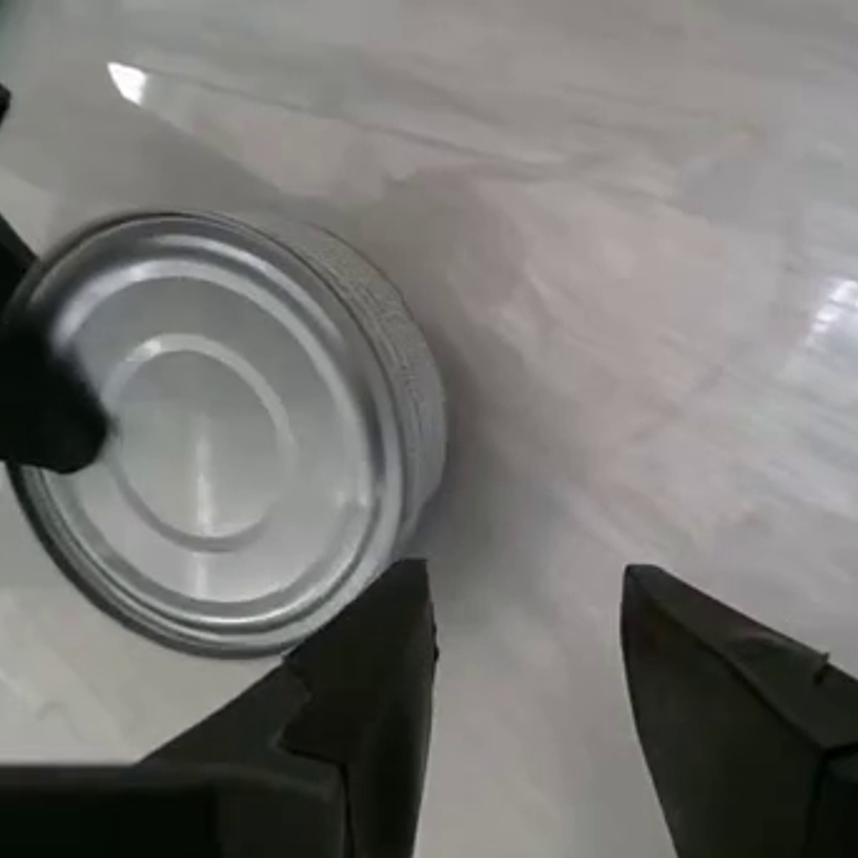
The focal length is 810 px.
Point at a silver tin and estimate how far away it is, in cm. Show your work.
Position in the image: (237, 334)
Edges: (223, 653), (236, 217)
Apparent size = sqrt((236 - 223)^2 + (653 - 217)^2) = 436 px
Physical size: about 8.5 cm
Distance from the camera = focal length * physical size / apparent size = 810 * 8.5 / 436 = 15.8 cm
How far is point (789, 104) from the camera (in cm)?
15.0
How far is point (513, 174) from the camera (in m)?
0.18
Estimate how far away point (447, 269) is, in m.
0.19
